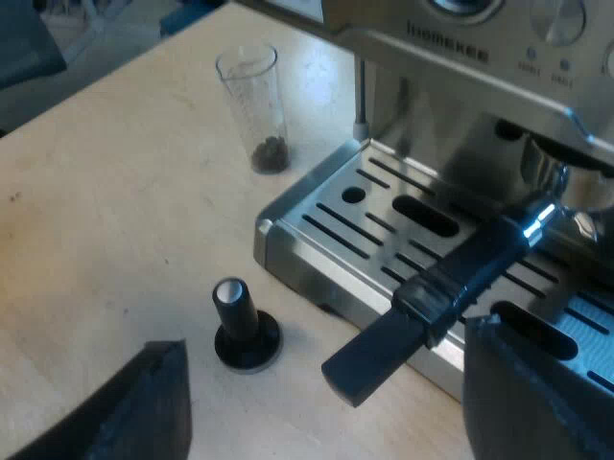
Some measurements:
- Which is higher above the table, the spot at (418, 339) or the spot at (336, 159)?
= spot at (418, 339)
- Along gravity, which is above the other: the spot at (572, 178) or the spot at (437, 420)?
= spot at (572, 178)
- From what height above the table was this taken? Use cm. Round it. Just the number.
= 39
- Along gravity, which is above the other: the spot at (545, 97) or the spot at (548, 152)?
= spot at (545, 97)
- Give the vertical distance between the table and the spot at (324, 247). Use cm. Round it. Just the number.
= 6
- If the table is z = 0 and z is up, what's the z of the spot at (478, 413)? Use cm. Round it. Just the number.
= 28
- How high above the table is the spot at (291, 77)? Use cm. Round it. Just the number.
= 0
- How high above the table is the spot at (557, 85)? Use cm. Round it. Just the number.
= 25
